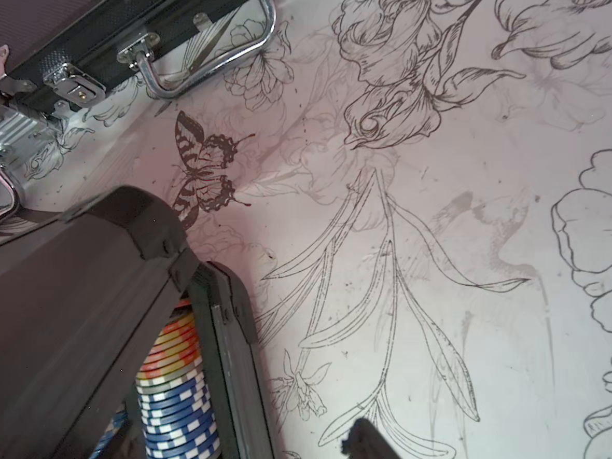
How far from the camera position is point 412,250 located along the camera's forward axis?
21.0cm

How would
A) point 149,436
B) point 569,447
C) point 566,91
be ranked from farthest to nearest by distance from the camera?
point 566,91 → point 569,447 → point 149,436

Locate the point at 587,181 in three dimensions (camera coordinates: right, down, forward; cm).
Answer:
(13.4, -2.1, 19.9)

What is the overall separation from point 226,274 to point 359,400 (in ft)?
0.333

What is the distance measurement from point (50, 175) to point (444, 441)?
1.115 feet

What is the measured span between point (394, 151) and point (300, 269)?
8.6 cm

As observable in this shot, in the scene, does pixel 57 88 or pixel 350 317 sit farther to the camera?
pixel 57 88

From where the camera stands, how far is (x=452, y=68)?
21.9cm

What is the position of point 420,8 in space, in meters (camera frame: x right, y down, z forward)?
(0.064, -0.121, 0.227)

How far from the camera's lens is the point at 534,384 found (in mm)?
192

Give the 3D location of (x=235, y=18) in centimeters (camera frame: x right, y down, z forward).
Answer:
(-5.3, -14.2, 25.3)

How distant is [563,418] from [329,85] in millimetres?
206

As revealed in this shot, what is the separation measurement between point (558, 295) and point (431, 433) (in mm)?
90

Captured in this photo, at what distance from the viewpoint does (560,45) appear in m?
0.210

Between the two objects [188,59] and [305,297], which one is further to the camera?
[188,59]

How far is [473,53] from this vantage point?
218 millimetres

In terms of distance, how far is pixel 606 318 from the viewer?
19.0 centimetres

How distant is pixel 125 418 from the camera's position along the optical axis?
0.571 ft

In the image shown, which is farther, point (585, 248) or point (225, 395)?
point (585, 248)

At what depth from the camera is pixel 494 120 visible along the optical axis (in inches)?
8.31

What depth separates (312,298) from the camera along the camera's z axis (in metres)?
0.217

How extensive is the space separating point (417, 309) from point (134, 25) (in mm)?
248

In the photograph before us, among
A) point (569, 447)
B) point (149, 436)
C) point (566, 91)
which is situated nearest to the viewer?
point (149, 436)
